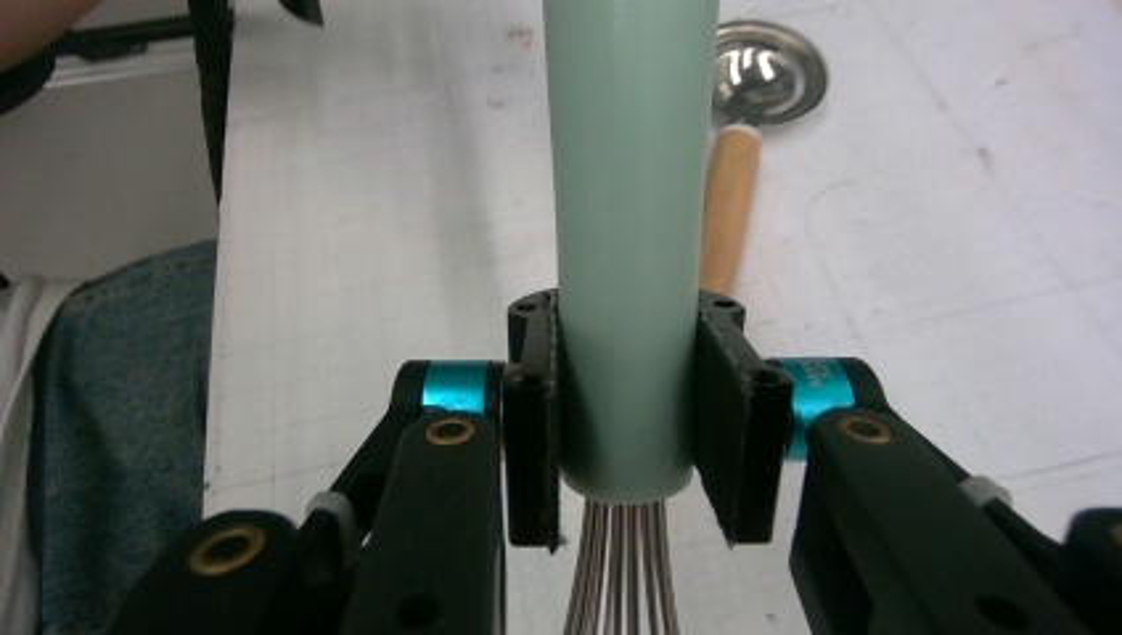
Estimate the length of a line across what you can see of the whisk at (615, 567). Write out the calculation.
Physical span ≈ 1.5 cm
Edges: (578, 567), (670, 567)
Apparent span = 670 − 578 = 92 px
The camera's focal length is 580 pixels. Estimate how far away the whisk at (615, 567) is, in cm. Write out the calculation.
Depth = focal length × physical span / apparent span = 580 × 1.5 / 92 = 9.5 cm
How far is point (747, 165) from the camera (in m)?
0.264
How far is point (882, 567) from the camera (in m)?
0.051
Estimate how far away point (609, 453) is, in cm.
9.0
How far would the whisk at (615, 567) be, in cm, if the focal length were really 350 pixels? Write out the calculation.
Depth = focal length × physical span / apparent span = 350 × 1.5 / 92 = 5.7 cm
